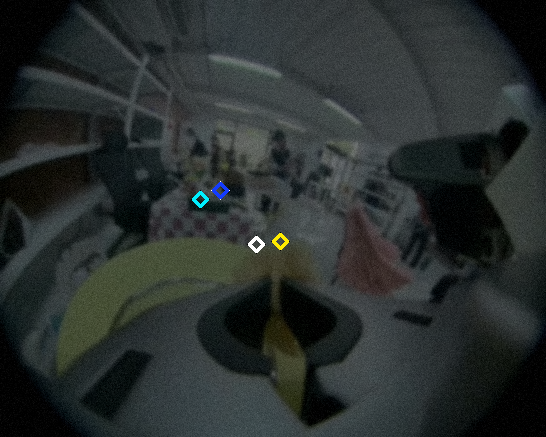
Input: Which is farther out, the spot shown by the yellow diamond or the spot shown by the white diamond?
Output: the spot shown by the yellow diamond
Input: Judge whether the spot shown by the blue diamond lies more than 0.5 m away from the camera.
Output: yes
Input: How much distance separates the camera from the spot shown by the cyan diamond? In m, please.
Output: 0.70 m
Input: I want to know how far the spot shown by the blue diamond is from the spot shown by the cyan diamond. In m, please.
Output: 0.41 m
